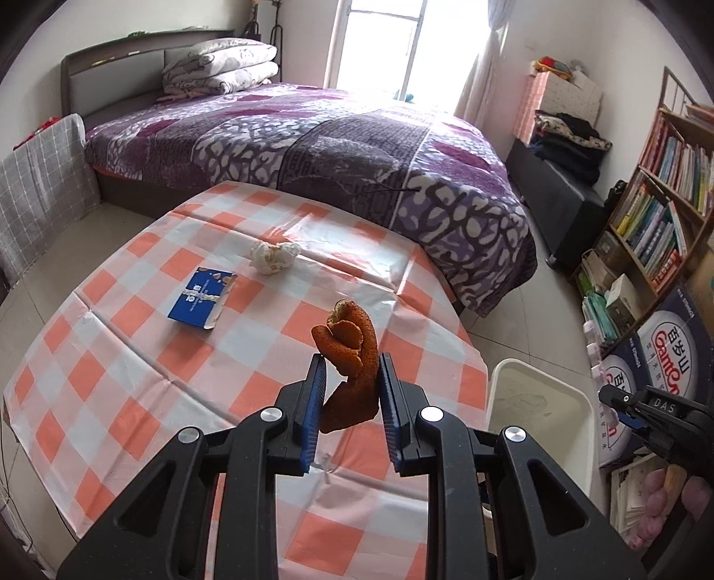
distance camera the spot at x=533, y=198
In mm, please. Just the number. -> 1312
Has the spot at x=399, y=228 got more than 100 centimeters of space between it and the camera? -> No
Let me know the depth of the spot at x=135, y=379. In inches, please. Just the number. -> 9.2
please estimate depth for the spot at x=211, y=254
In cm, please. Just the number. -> 38.1
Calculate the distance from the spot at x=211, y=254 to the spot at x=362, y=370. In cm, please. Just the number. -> 36.5
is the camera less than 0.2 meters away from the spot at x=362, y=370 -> Yes
